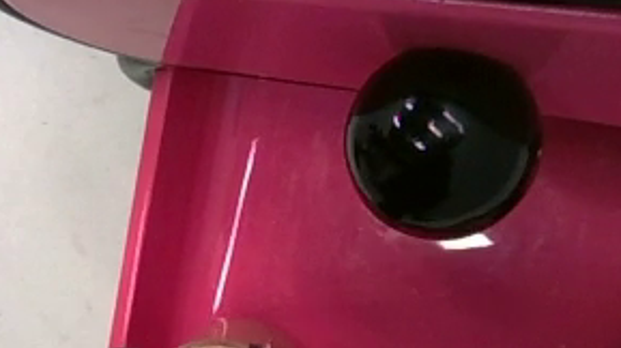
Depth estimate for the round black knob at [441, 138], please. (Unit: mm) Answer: 124 millimeters or so.
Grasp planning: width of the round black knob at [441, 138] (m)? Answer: It measures about 0.029 meters.
